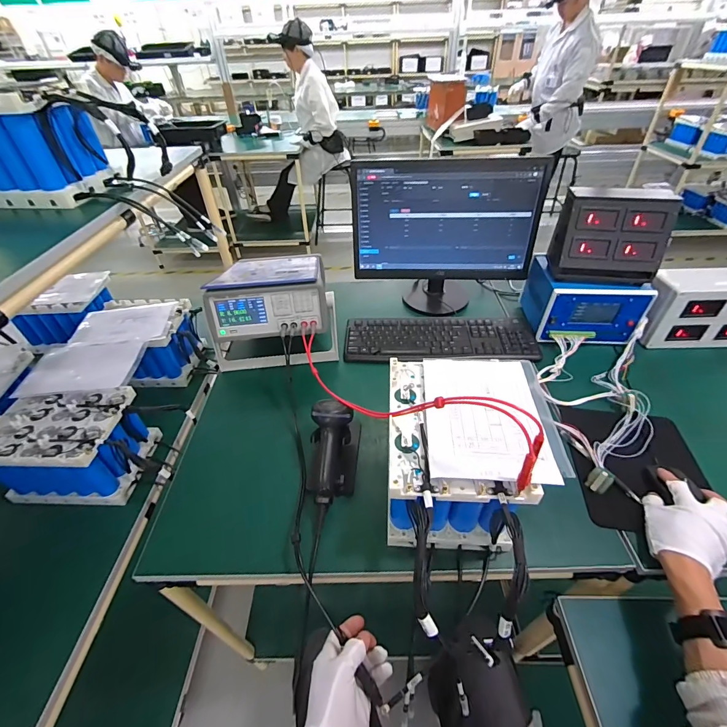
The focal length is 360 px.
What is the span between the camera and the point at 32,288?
0.50 metres

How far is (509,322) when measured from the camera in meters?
0.88

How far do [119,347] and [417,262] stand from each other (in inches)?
29.06

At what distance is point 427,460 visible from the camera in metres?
0.45

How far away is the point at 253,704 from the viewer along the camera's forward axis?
37.90 inches

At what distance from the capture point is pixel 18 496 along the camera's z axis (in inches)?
28.42

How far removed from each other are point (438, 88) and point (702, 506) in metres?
2.68

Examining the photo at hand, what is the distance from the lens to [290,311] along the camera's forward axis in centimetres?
72.6

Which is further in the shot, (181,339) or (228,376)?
(181,339)

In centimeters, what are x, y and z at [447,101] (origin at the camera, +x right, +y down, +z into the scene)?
(52.6, -163.2, 225.7)

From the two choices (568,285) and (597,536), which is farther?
(568,285)

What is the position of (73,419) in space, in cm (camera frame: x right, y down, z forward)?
(-56.5, 10.9, 70.6)

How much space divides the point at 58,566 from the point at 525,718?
110.0 cm

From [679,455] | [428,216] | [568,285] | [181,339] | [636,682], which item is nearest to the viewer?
[636,682]

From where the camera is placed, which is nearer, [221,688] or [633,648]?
[633,648]

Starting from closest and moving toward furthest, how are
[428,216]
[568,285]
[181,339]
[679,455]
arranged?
[679,455], [568,285], [428,216], [181,339]

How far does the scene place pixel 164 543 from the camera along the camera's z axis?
48.8 cm

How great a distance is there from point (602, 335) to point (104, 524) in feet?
4.71

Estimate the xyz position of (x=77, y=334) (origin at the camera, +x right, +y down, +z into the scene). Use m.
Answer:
(-0.718, -0.072, 0.910)

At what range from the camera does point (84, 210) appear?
2.173 ft

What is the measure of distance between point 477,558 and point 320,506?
0.23 meters

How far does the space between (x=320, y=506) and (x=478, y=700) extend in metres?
0.40

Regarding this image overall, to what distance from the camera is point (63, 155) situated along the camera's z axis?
0.62 m
